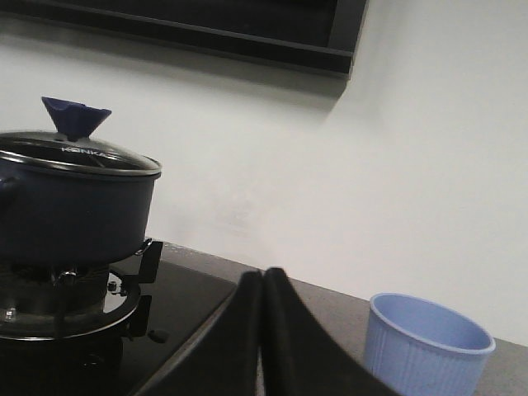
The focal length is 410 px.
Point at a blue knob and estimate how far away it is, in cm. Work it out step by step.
Pixel: (75, 117)
Endpoints: (68, 140), (77, 102)
Size in pixels = sqrt((77 - 68)^2 + (140 - 102)^2) = 39 px
Actual size: about 3.8 cm
Distance = focal length * actual size / size in pixels = 410 * 3.8 / 39 = 39.9 cm
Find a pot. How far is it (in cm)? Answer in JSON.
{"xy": [70, 207], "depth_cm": 32.5}
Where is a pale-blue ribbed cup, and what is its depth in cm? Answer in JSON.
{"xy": [425, 346], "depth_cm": 24.7}
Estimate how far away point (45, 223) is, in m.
0.321
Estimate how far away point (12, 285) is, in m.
0.349
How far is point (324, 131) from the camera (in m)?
0.595
